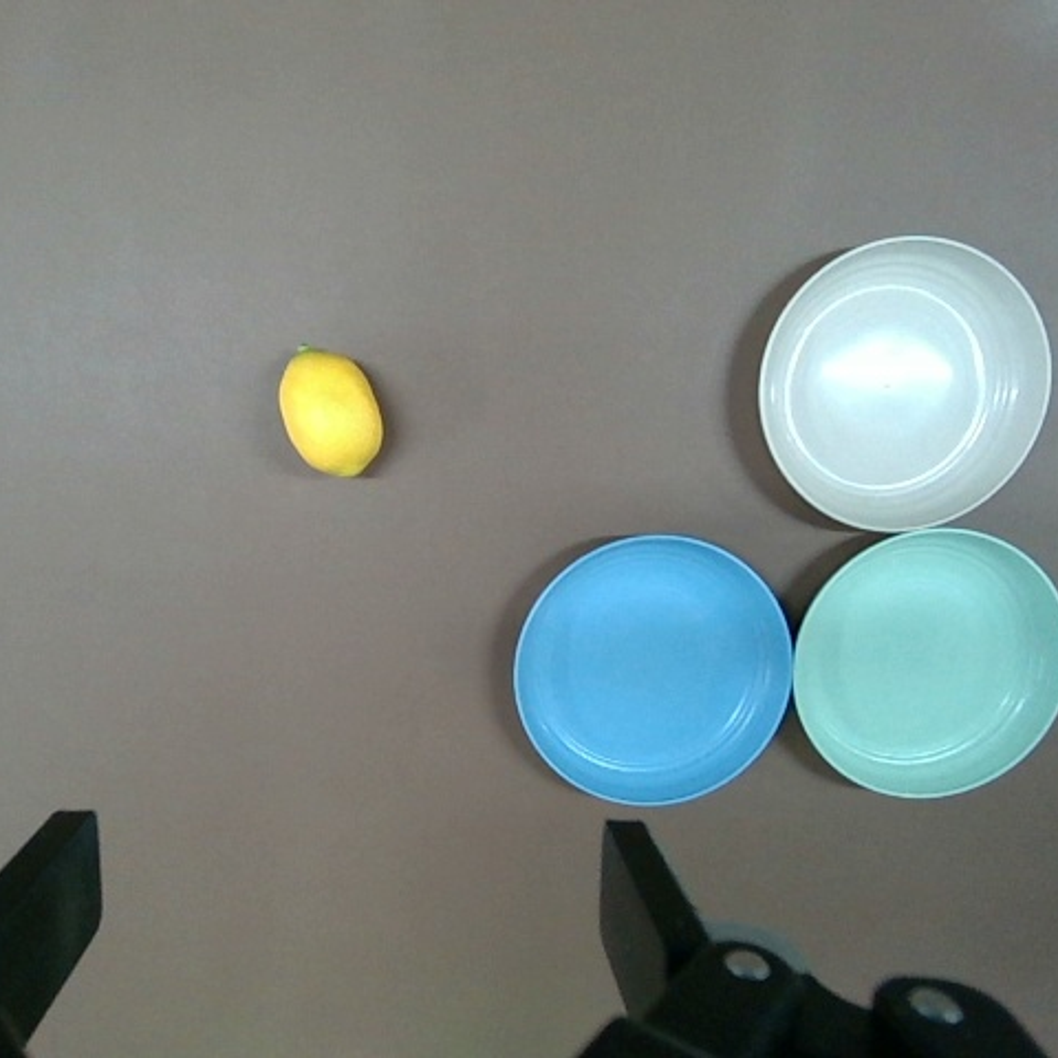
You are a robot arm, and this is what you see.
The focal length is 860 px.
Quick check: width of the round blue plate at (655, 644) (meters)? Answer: 0.196 meters
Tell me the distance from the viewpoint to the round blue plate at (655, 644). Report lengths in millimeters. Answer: 620 millimeters
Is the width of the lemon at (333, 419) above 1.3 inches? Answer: yes
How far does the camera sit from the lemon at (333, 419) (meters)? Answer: 0.551 meters
